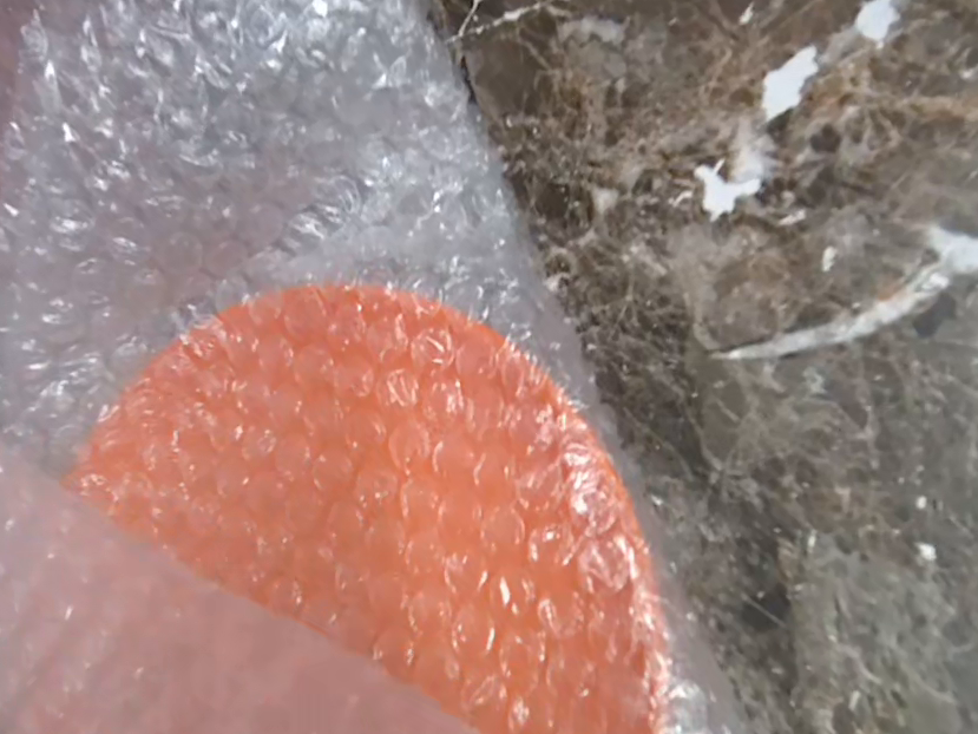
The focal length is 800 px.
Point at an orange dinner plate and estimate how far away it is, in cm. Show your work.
Pixel: (389, 510)
Endpoints: (174, 342), (660, 658)
Size in pixels = sqrt((660 - 174)^2 + (658 - 342)^2) = 580 px
Actual size ≈ 11.9 cm
Depth = focal length * actual size / size in pixels = 800 * 11.9 / 580 = 16.4 cm
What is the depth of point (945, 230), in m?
0.155
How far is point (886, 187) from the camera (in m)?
0.159
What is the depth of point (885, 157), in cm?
16.0
